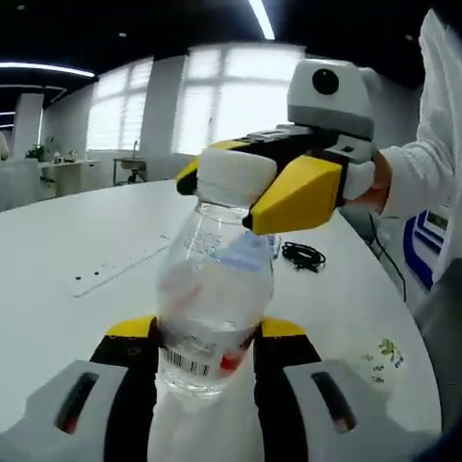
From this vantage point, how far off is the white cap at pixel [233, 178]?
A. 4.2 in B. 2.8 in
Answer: B. 2.8 in
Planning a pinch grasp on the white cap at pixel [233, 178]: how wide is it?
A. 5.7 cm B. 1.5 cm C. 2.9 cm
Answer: C. 2.9 cm
